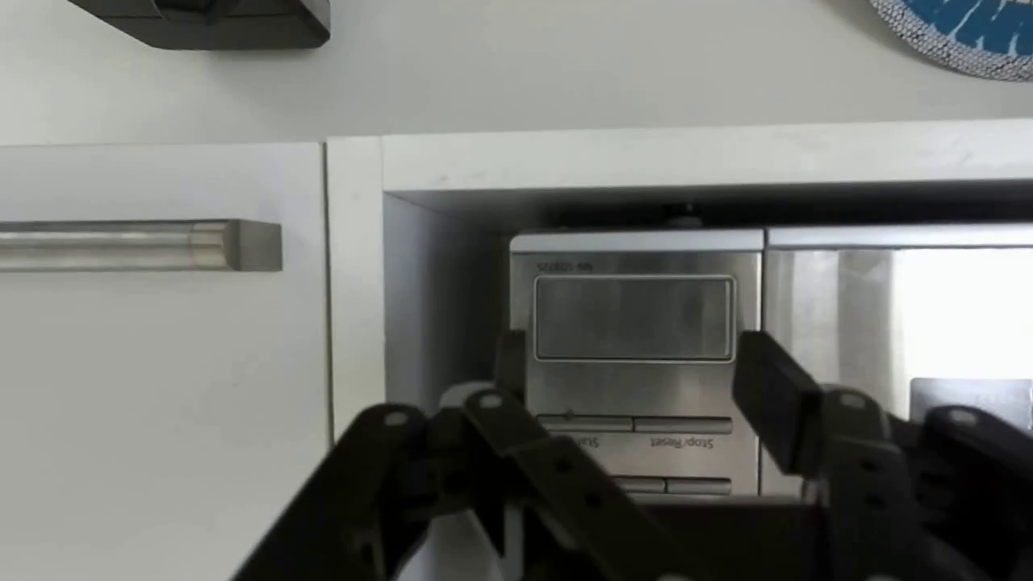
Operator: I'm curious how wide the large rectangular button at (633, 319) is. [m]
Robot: 0.029 m
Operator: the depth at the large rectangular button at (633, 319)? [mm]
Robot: 205 mm
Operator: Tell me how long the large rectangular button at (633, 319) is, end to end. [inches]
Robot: 2.7 in
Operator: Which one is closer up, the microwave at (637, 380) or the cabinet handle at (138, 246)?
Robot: The cabinet handle
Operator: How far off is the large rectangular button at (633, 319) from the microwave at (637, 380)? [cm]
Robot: 2.1 cm
